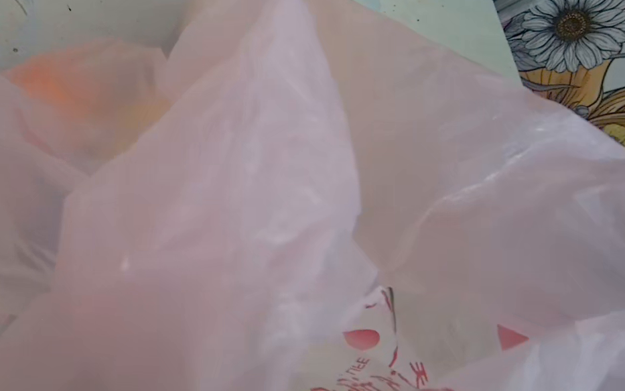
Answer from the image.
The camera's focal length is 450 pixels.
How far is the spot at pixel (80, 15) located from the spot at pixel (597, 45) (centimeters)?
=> Somewhere around 75.6 cm.
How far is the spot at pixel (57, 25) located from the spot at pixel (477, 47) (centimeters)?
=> Somewhere around 54.1 cm.
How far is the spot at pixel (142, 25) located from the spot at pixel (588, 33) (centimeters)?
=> Somewhere around 71.3 cm.
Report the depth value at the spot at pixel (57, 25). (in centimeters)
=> Around 24.4 cm.
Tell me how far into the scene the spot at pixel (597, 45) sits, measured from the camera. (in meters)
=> Roughly 0.782 m from the viewpoint.
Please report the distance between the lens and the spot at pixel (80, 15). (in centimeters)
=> The spot at pixel (80, 15) sits about 25.7 cm away.
